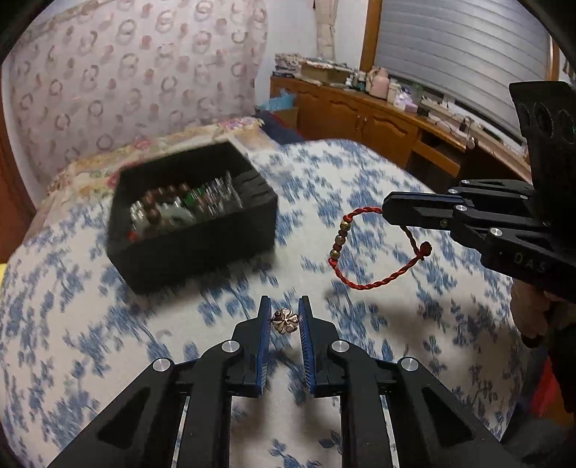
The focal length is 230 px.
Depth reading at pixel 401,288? It's 18.1 cm away.
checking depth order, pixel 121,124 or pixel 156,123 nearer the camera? Should be pixel 121,124.
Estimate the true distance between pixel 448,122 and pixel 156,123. Just about 223.7 cm.
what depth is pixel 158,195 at The camera is 20.0 cm from pixel 158,195.
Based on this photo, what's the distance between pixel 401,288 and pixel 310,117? About 177.8 cm, straight-line.
